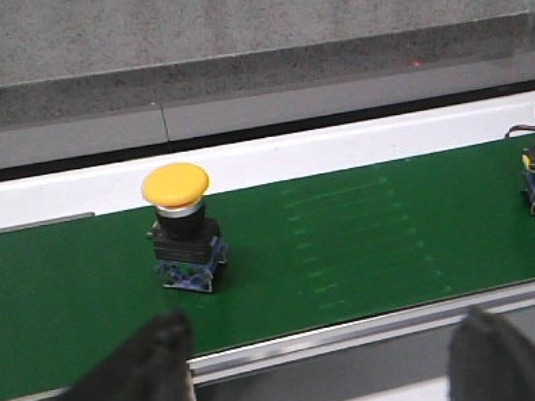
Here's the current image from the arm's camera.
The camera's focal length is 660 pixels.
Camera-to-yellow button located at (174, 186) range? 14.8 inches
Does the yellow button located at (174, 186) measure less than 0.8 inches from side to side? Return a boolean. False
